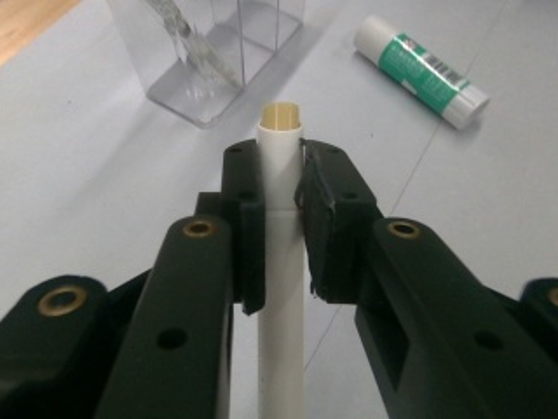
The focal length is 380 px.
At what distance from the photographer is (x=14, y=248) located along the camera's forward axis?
20.8 centimetres

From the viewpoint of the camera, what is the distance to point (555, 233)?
0.726 feet

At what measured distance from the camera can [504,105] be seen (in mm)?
262

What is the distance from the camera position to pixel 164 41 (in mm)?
201

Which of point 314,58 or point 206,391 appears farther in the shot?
point 314,58

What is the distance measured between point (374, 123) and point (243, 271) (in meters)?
0.194

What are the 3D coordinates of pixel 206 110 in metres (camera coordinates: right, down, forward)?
(-0.046, -0.062, 0.237)

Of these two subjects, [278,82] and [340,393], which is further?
[278,82]

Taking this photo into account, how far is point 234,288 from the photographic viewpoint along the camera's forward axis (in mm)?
87

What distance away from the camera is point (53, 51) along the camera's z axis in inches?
10.97

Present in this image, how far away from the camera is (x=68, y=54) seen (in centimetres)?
27.7

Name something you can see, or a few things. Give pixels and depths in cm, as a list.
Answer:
- white pen [279,254]: 11.5 cm

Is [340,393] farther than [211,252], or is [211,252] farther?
[340,393]

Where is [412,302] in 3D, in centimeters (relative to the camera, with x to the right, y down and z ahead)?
(2.1, 1.5, 6.3)

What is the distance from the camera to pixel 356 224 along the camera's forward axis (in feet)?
0.279

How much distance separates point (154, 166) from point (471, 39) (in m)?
0.250

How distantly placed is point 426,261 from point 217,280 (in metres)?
0.038

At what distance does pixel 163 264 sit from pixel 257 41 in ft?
0.729
